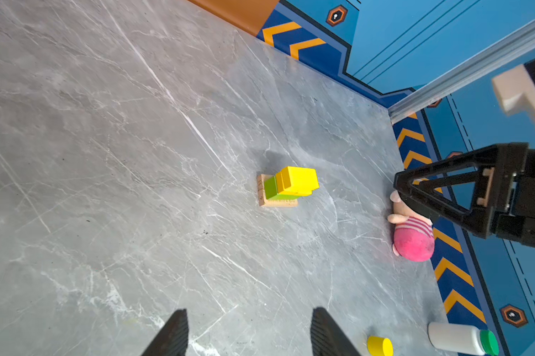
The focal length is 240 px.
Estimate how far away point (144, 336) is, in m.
0.26
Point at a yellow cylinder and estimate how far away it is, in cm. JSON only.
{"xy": [381, 349], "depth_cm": 41.5}
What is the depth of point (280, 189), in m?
0.36
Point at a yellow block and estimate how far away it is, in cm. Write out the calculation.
Location: (296, 180)
Edges: (276, 180), (318, 182)
Size in pixels = sqrt((318 - 276)^2 + (182 - 180)^2) = 42 px
True size ≈ 6.8 cm
Depth = focal length * true size / size in pixels = 240 * 6.8 / 42 = 38.9 cm
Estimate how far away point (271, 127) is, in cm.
47.3
